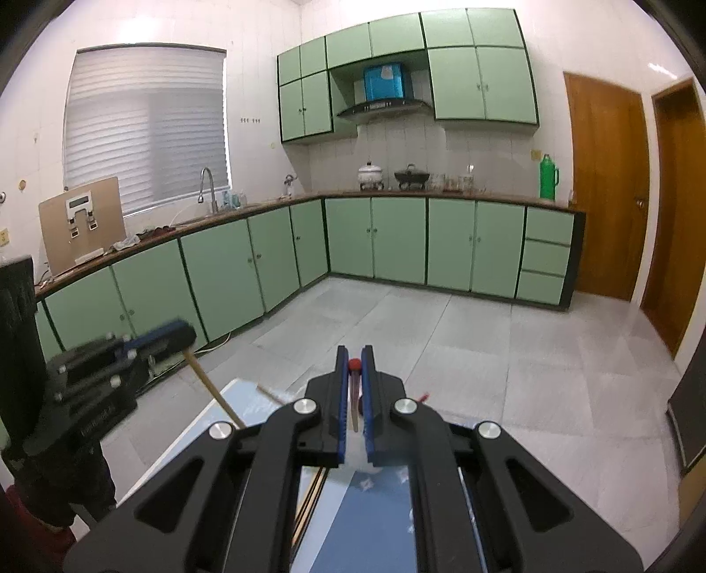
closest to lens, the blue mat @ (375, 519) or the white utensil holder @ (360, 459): blue mat
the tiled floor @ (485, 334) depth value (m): 1.51
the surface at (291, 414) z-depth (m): 0.07
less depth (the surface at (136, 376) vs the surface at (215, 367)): surface at (136, 376)
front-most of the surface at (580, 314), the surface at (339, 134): surface at (580, 314)
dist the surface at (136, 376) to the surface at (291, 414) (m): 0.11
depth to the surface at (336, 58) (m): 1.73
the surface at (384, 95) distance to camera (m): 1.86
